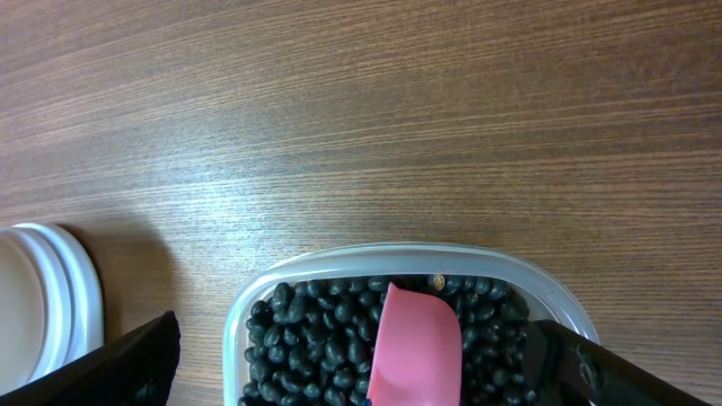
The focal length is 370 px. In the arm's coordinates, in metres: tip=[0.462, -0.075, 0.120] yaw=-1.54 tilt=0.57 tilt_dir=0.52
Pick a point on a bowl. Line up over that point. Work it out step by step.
Bowl: at (387, 258)
Where the gripper would land: (402, 293)
Error right in the picture ≈ -0.006 m
Error up in the picture ≈ 0.015 m
Picture right, in the arm's axes = (cos(yaw), sin(yaw)) = (cos(-1.54), sin(-1.54)) = (0.031, -1.000)
Picture up, in the arm's axes = (-sin(yaw), cos(yaw)) = (1.000, 0.031)
Move = error right · picture right + error up · picture up = -0.006 · (0.031, -1.000) + 0.015 · (1.000, 0.031) = (0.015, 0.006) m
Goal = tip + move = (0.462, -0.075) + (0.015, 0.006) = (0.477, -0.069) m
Distance to move = √(0.015² + 0.006²) = 0.016 m
Lined up already (within 0.02 m)? 0.016 < 0.02, so yes
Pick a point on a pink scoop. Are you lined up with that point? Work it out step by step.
Pink scoop: at (417, 353)
Where the gripper would land: (402, 293)
Error right in the picture ≈ 0.007 m
Error up in the picture ≈ -0.021 m
Picture right, in the arm's axes = (cos(yaw), sin(yaw)) = (cos(-1.54), sin(-1.54)) = (0.031, -1.000)
Picture up, in the arm's axes = (-sin(yaw), cos(yaw)) = (1.000, 0.031)
Move = error right · picture right + error up · picture up = 0.007 · (0.031, -1.000) + (-0.021) · (1.000, 0.031) = (-0.021, -0.008) m
Goal = tip + move = (0.462, -0.075) + (-0.021, -0.008) = (0.441, -0.083) m
Distance to move = √((-0.021)² + (-0.008)²) = 0.022 m
Lined up (within 0.02 m)? 0.022 ≥ 0.02, so no
